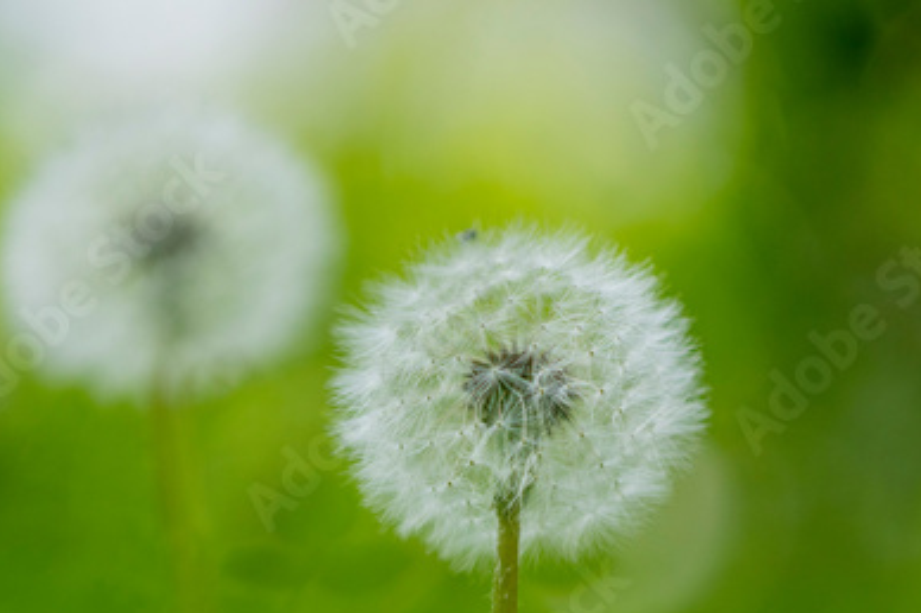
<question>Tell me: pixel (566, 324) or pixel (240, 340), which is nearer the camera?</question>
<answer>pixel (566, 324)</answer>
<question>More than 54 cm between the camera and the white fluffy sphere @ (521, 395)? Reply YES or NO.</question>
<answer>NO</answer>
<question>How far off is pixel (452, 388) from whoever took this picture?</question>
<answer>22.7 cm</answer>
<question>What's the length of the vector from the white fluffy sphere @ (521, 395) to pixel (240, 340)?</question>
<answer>9.4 cm</answer>
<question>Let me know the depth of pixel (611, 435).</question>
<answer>22.8 cm</answer>
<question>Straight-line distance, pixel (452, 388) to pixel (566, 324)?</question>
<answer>1.6 cm</answer>
